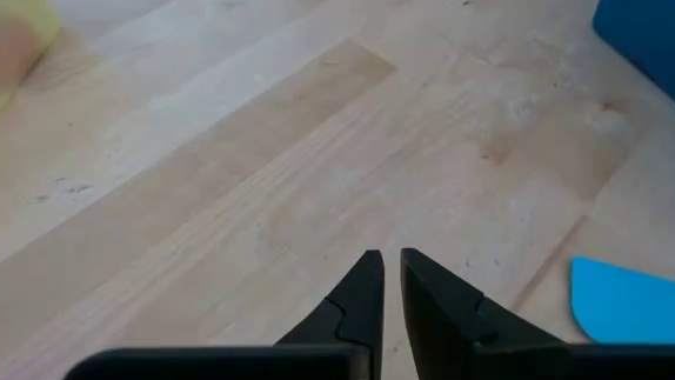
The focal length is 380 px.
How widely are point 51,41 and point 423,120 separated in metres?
0.28

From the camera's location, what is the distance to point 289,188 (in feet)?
0.67

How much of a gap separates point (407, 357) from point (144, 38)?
0.28m

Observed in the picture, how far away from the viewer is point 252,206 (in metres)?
0.20

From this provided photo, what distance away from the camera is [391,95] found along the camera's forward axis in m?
0.24

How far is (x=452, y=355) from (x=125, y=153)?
224mm

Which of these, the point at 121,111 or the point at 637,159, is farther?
the point at 121,111

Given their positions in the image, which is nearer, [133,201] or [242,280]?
[242,280]

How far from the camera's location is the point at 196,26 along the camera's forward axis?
0.961 ft

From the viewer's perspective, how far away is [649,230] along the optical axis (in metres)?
0.18

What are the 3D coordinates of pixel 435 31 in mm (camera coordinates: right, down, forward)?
(70, -114, 271)

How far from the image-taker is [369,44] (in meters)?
0.27

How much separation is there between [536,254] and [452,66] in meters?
0.14

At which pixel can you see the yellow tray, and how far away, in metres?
(0, 33), 0.250 metres

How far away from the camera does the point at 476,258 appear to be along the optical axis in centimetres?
17.6

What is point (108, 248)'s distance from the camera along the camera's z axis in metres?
0.19

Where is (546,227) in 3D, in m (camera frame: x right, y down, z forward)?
(0.102, 0.018, 0.182)
